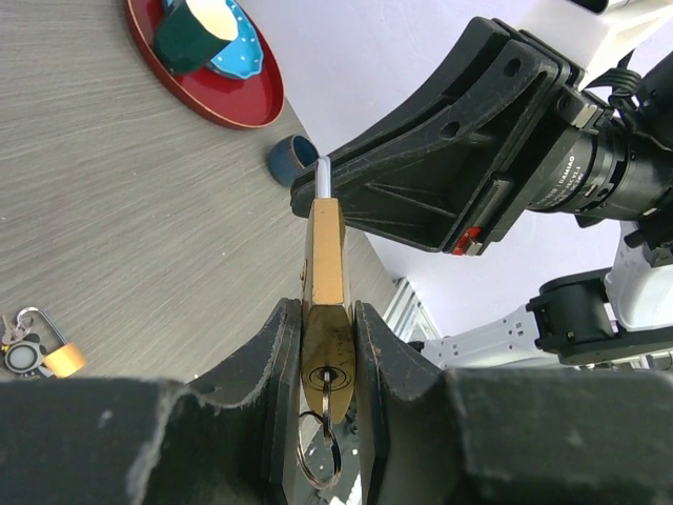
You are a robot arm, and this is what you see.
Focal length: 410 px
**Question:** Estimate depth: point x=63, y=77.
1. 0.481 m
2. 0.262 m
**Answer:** 1. 0.481 m

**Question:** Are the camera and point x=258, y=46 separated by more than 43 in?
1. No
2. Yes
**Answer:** 1. No

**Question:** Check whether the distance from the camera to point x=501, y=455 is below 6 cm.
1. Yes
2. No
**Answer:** 1. Yes

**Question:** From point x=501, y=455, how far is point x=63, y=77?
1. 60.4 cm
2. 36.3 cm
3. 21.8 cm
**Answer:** 1. 60.4 cm

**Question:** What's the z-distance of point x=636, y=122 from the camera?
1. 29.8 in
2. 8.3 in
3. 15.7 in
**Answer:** 2. 8.3 in

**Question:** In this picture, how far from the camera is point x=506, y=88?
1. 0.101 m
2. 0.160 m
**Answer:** 2. 0.160 m

